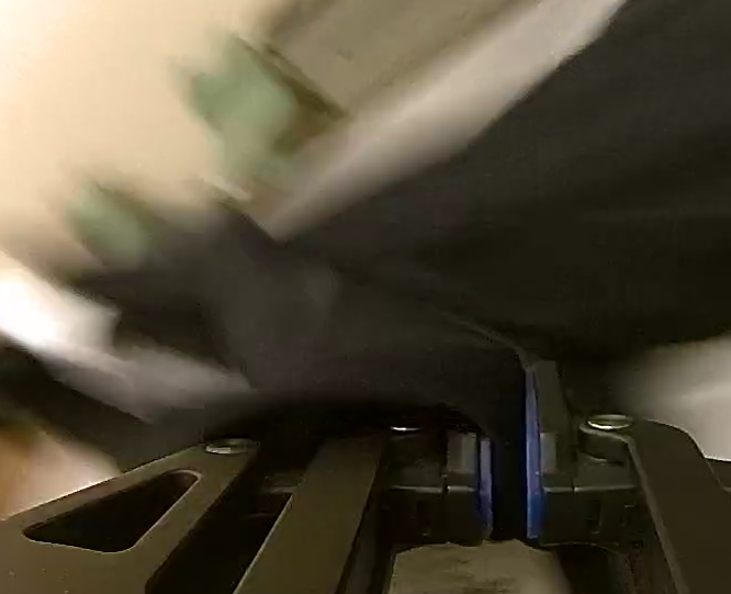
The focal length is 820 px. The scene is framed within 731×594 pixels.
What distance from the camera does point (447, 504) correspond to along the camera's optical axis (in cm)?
9.1

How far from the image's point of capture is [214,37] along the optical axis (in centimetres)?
220.6

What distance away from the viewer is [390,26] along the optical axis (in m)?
1.691

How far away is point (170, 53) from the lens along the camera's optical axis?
2282 mm

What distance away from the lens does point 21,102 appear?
2.548 metres

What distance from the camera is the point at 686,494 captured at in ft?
0.254

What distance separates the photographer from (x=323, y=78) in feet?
6.031

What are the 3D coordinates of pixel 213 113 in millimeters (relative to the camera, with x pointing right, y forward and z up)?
(-467, 2408, 537)

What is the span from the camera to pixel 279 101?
196.3 cm

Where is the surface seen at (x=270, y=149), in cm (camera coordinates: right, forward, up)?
(-23.7, 199.1, 35.4)

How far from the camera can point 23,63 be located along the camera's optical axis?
7.938ft
